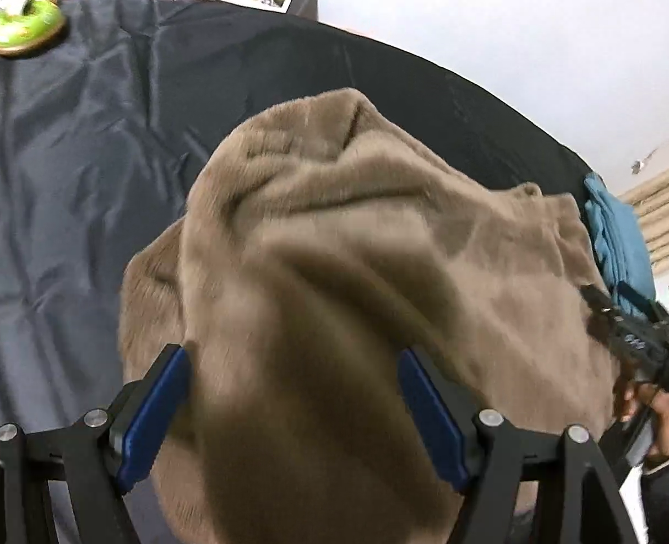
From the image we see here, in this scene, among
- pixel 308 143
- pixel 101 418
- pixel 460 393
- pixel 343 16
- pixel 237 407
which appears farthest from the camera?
pixel 343 16

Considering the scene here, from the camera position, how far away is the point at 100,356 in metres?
0.136

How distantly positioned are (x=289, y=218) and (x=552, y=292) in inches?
9.91

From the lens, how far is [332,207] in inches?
6.69

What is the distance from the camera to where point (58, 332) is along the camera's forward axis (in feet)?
0.416

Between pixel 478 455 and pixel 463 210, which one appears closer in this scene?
pixel 478 455

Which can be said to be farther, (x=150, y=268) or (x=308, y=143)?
(x=308, y=143)

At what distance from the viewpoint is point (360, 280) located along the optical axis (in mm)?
153

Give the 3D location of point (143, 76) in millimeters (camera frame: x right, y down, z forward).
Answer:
(-136, -145, 186)

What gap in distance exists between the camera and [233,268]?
0.138 m

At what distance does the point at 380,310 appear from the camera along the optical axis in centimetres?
15.3

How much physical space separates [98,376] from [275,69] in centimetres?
26.0

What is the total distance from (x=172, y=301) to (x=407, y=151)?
15.1cm

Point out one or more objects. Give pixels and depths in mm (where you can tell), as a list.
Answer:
- dark bedspread (23, 192): 130 mm
- brown fleece garment (354, 280): 152 mm
- green toy (23, 26)

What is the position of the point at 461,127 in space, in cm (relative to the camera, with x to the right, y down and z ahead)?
(15.2, -16.4, 34.7)

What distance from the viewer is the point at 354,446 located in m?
0.133

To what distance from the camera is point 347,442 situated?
13.3 centimetres

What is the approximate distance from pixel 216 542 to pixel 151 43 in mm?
328
